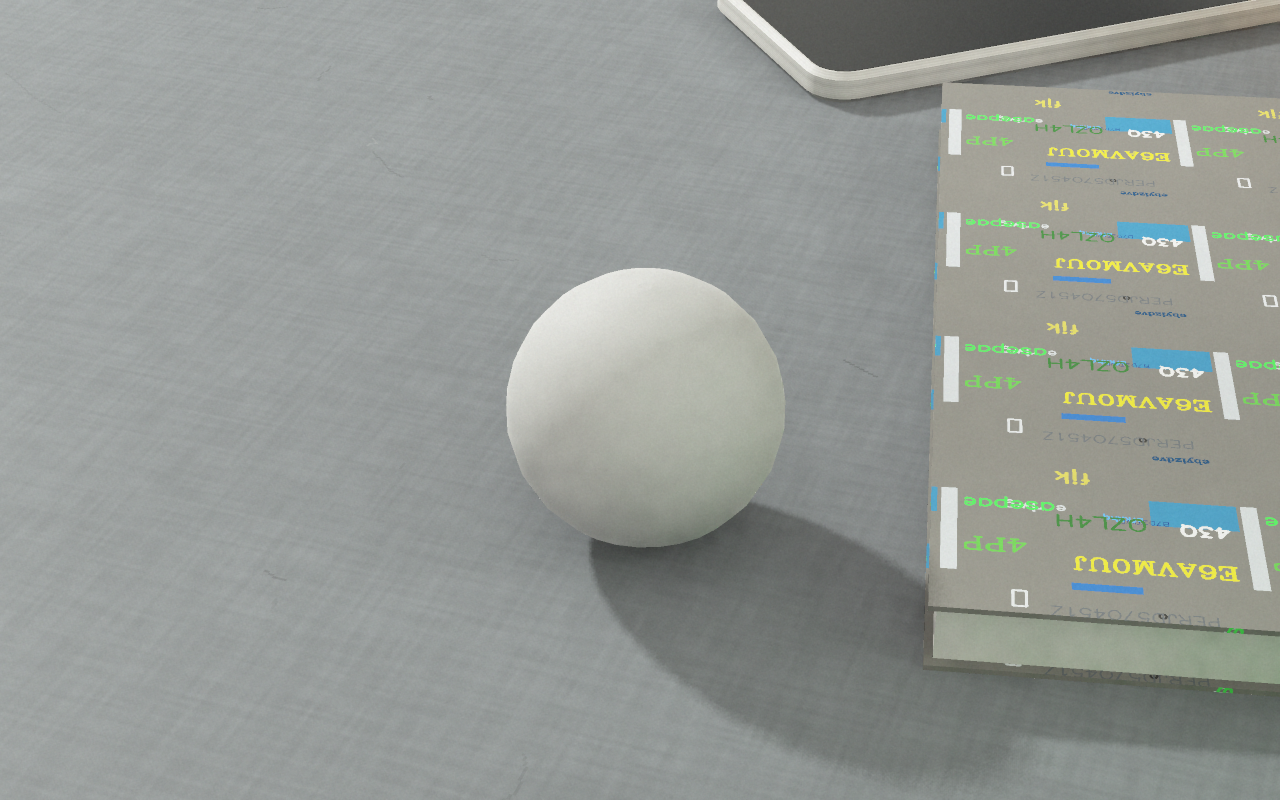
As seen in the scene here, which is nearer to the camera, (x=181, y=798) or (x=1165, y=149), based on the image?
(x=181, y=798)

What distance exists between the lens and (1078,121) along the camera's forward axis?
0.503 m

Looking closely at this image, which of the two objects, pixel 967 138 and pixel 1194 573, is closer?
pixel 1194 573

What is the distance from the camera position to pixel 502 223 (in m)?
0.491

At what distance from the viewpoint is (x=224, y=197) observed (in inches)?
19.79

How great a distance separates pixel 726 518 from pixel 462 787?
0.227 feet

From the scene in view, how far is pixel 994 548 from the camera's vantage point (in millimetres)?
368

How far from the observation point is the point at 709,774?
34.2 centimetres

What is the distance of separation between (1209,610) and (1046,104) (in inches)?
7.36

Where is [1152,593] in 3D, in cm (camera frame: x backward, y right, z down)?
(-35.7, 8.3, 3.1)

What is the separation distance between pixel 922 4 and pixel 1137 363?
0.185 metres

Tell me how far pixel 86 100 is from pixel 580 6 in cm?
13.3

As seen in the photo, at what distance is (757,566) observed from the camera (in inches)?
15.19

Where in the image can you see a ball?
(645, 407)

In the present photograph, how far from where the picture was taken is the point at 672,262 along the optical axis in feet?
1.563

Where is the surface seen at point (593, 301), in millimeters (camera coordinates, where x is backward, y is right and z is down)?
(-370, -8, -16)

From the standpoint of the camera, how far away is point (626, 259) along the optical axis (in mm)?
477

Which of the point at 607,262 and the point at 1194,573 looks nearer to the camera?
the point at 1194,573
